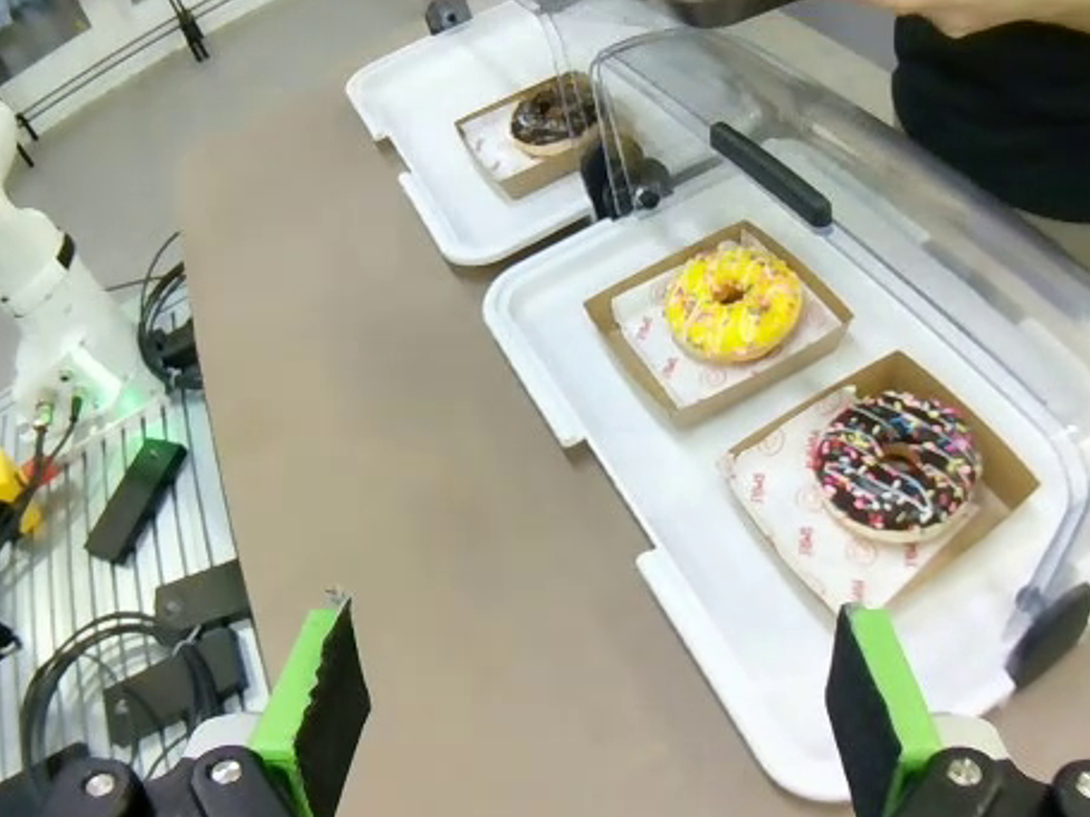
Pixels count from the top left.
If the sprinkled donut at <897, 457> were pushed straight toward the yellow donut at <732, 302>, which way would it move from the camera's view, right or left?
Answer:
left
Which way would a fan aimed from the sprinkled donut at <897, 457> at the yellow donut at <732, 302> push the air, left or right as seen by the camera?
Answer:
left
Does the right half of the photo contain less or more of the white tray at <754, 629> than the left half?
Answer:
more
